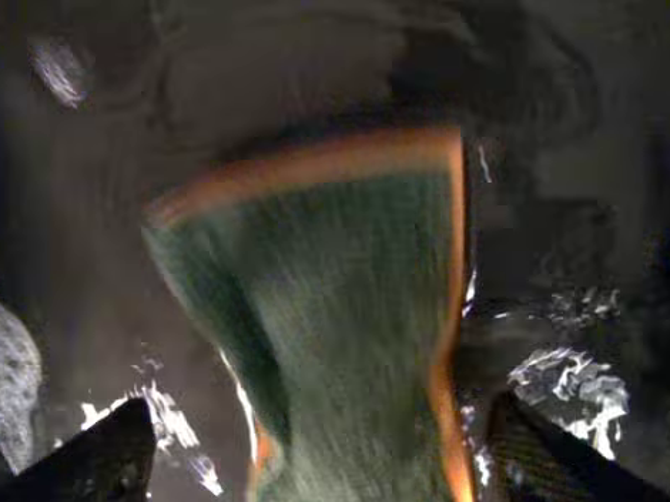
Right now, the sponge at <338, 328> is 25 millimeters from the gripper tips.
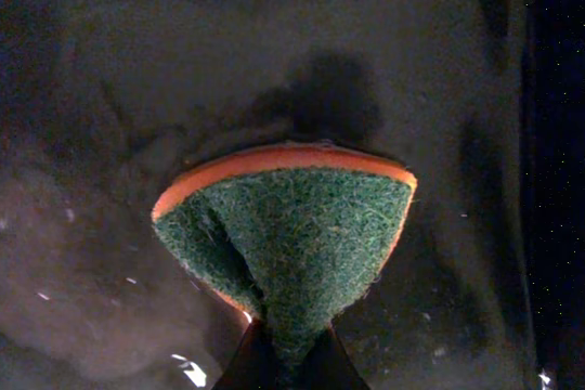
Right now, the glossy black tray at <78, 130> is 74 millimeters from the gripper tips.
